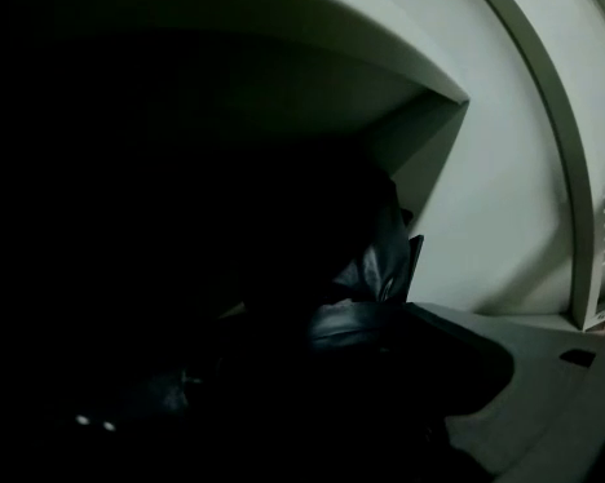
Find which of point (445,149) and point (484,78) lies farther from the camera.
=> point (445,149)
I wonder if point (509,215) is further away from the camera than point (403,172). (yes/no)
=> No
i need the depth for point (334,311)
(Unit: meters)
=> 0.096
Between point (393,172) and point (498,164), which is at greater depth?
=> point (393,172)
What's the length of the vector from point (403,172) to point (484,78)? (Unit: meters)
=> 0.097
